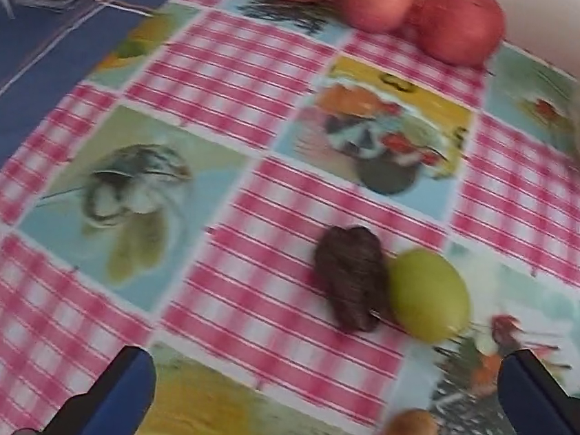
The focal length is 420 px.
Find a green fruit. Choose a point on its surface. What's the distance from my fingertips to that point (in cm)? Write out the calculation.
Where the fingertips would meet: at (321, 336), depth ≈ 13.1 cm
Green fruit: at (428, 294), depth ≈ 19.2 cm
Ahead = object depth - fingertip depth = 19.2 - 13.1 = 6.1 cm
Right of the fingertips ≈ 4.9 cm
Down from the fingertips ≈ -0.3 cm
Straight-line distance = √(ahead² + right² + down²) = √(6.1² + 4.9² + (-0.3)²) = 7.8 cm
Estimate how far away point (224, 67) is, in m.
0.288
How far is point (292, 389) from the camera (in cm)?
19.4
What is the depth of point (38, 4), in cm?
32.3
